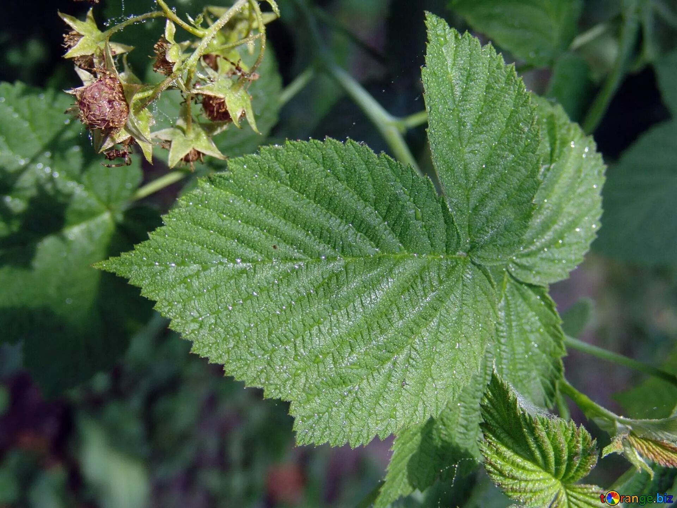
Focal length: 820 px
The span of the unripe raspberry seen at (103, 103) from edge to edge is 1.1 centimetres.
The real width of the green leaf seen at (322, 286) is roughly 5.8 centimetres.
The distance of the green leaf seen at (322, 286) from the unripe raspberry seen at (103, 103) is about 6.1 centimetres.
